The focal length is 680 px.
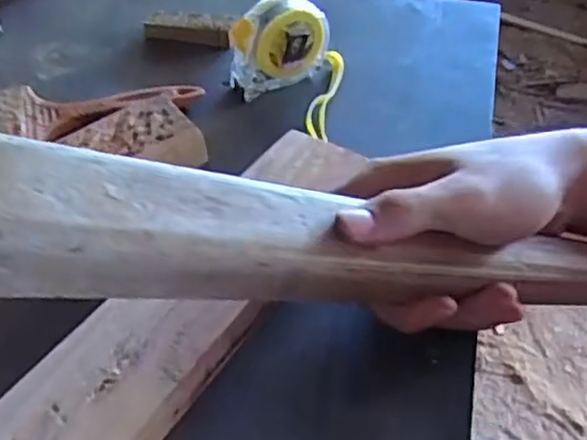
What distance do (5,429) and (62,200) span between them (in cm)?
11.0

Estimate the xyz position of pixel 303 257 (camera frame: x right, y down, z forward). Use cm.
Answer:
(0.3, 1.4, 27.5)

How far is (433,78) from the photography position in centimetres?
51.6

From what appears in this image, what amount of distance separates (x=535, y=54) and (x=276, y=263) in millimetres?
1779

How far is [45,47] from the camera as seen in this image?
53.7 centimetres

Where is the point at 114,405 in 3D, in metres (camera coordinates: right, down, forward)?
(-0.075, 0.077, 0.292)

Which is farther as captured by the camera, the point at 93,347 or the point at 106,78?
the point at 106,78

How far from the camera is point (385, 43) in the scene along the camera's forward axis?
539 mm

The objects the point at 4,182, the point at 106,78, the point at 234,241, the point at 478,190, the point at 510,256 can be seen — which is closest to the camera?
the point at 4,182

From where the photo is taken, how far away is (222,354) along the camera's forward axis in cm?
32.0

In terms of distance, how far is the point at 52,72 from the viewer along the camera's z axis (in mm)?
512

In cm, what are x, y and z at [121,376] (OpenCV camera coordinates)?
(-7.5, 6.7, 30.0)

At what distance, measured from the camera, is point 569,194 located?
0.34 meters

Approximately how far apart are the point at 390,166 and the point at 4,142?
17.6 centimetres

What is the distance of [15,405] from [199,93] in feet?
0.85

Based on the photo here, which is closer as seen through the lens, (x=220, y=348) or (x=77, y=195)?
(x=77, y=195)

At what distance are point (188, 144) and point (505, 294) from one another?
203mm

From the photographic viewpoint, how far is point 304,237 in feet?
0.91

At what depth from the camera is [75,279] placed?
245mm

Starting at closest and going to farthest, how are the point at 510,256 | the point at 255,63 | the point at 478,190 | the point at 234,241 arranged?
the point at 234,241
the point at 478,190
the point at 510,256
the point at 255,63

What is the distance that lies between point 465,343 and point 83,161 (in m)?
0.20

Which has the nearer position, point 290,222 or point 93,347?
point 290,222

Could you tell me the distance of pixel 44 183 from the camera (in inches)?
9.17
